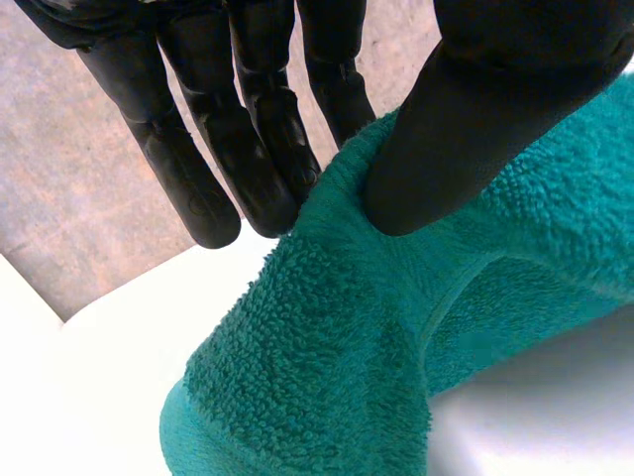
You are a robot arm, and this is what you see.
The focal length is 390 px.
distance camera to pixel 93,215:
0.63 m
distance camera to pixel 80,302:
0.67 m
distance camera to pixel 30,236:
0.61 m
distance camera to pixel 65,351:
0.53 m
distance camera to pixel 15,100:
0.56 m
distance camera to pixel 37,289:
0.64 m
